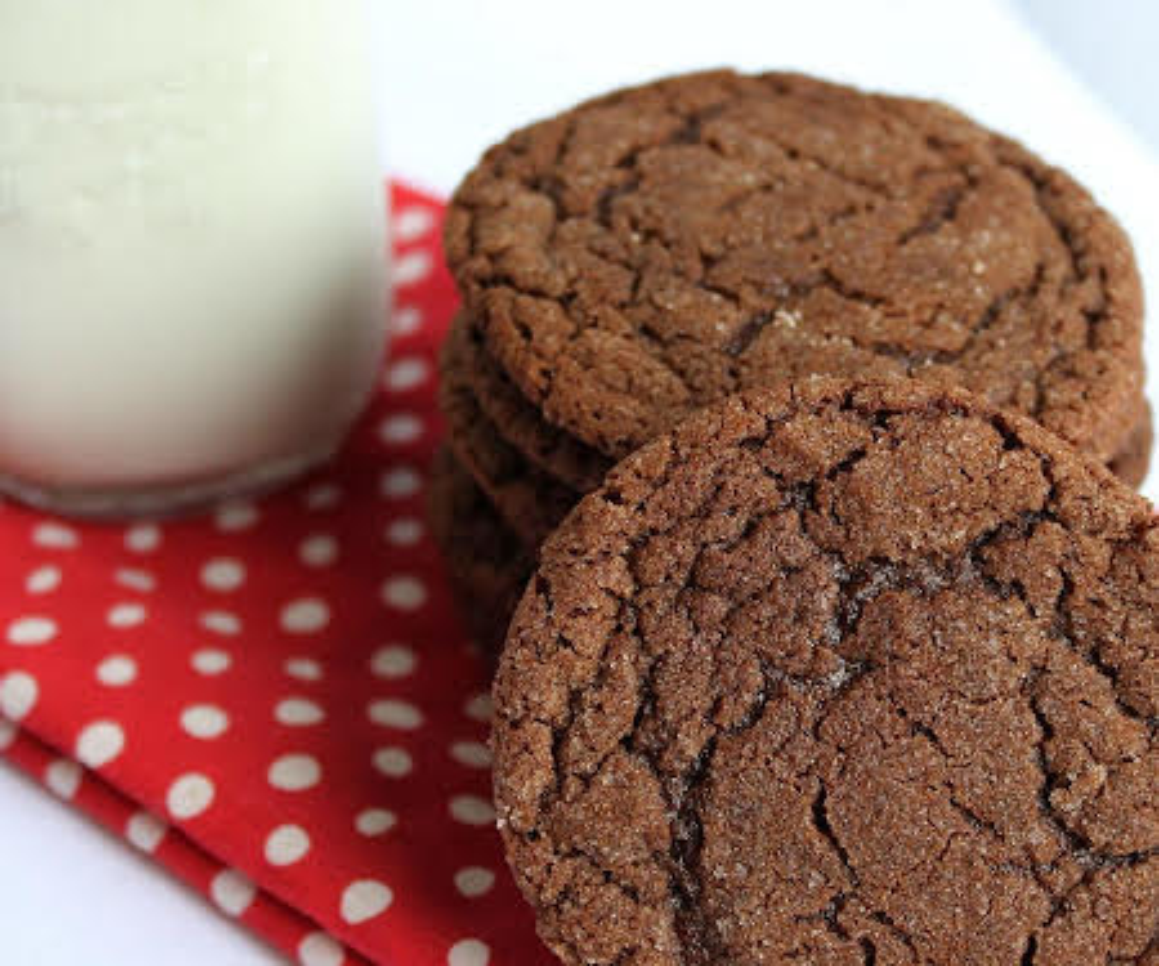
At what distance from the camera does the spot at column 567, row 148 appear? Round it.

31 cm.

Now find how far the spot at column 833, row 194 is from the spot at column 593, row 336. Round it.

4 cm.

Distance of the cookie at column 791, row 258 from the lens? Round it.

30 cm.

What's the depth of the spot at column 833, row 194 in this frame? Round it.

31 cm.

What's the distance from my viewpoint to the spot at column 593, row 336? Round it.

29 cm.

